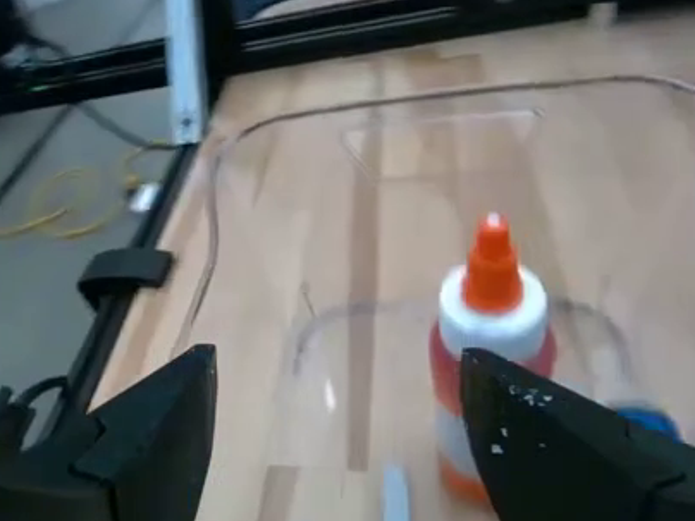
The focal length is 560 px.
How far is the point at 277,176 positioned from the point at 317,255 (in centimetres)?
9.2

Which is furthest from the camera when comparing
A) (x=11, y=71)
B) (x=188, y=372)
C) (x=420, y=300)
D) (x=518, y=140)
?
(x=11, y=71)

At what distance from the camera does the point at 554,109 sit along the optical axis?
15.34 inches

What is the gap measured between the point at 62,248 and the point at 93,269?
5.657 ft

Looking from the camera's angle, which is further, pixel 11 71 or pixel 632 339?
pixel 11 71

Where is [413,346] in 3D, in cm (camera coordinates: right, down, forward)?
(3.0, 4.1, 26.7)

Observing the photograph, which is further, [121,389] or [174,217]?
[174,217]

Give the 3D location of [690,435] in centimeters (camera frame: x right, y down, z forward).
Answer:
(12.7, 6.5, 21.9)

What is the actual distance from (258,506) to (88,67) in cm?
51.3

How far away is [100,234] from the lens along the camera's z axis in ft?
5.92

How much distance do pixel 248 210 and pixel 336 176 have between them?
0.207 ft

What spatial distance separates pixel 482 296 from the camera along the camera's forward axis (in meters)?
0.15

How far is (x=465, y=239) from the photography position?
314 millimetres

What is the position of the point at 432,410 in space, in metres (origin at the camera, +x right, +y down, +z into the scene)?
(0.036, 0.064, 0.241)

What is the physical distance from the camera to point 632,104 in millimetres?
379

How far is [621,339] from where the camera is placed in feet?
0.83

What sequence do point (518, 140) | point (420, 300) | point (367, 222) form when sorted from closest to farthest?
point (420, 300)
point (367, 222)
point (518, 140)

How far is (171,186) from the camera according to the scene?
403 millimetres

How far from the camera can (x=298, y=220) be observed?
0.35m

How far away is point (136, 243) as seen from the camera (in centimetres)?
35.4

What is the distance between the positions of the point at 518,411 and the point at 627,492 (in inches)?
0.88

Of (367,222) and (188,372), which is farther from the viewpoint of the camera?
(367,222)

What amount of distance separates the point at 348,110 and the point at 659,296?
0.26 meters
